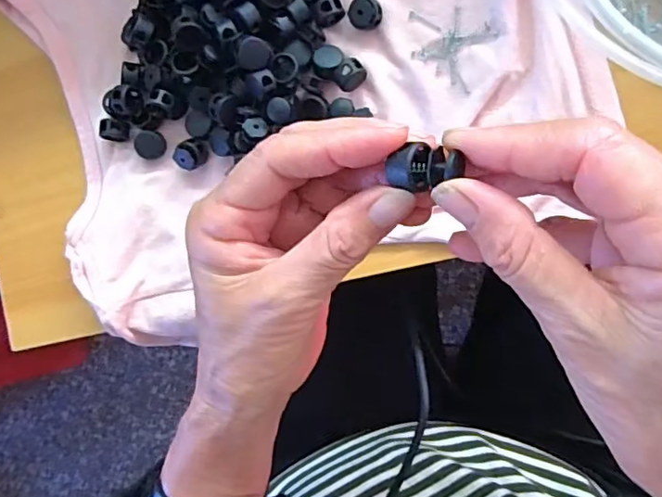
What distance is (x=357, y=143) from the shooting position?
0.583ft

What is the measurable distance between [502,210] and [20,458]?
1083 mm

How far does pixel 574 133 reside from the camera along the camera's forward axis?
0.490 feet

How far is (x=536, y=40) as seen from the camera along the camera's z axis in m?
0.281

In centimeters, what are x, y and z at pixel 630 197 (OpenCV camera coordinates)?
(7.9, -1.4, 14.2)

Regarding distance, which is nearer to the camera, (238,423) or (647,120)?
(238,423)

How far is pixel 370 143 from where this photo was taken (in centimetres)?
17.8

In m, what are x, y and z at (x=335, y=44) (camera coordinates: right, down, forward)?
(0.003, -0.115, 0.307)

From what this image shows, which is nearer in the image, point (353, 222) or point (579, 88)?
point (353, 222)

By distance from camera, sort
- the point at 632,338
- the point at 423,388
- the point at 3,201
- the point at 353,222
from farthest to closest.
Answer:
the point at 3,201 > the point at 423,388 > the point at 353,222 > the point at 632,338

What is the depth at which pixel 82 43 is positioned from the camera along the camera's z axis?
1.117 ft

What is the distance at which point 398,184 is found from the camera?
0.183 m

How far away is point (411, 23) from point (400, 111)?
49mm

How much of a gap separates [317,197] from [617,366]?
122mm

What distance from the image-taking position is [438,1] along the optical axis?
295 mm

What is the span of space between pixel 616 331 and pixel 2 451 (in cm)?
111.4

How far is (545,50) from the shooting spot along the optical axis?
278 mm

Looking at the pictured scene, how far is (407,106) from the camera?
11.68 inches

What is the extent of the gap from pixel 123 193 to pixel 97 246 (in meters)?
0.036

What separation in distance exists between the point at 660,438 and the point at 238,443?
0.538 ft

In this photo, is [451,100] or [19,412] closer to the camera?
[451,100]

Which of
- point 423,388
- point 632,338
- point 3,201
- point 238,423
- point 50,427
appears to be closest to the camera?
point 632,338

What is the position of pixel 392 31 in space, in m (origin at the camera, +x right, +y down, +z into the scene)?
(0.034, -0.119, 0.298)
